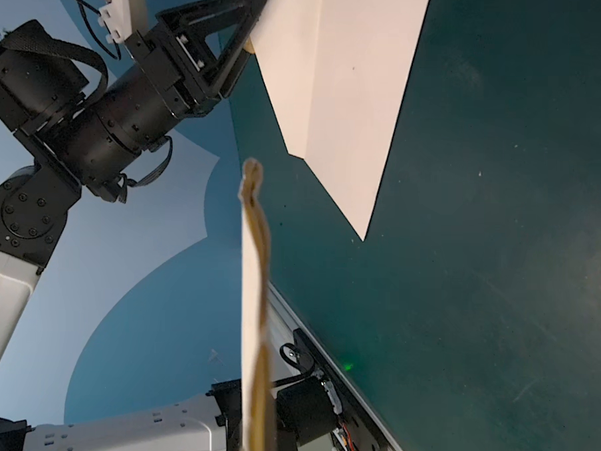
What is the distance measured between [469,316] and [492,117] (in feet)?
0.385

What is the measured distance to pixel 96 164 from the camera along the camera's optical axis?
1.178ft

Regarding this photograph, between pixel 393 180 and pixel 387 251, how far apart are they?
57 millimetres

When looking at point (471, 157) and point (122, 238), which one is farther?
point (122, 238)

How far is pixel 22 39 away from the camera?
1.014 feet

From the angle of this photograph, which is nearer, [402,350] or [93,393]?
[402,350]

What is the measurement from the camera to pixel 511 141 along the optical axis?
0.764ft

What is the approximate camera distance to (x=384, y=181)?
1.103ft

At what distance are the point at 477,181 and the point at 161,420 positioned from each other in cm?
37.7

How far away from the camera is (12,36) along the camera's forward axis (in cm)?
30.6

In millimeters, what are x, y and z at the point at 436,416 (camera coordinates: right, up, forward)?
(103, -138, 357)

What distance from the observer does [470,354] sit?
0.987 feet

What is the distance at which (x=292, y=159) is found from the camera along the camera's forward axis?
0.479 m

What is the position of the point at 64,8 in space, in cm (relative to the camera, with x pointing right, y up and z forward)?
(-31.2, 26.6, 56.4)

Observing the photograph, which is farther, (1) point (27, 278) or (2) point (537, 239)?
(1) point (27, 278)

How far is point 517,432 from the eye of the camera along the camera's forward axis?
0.921ft

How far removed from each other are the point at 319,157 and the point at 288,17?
11.4cm

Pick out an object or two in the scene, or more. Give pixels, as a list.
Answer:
- paper [251,290]
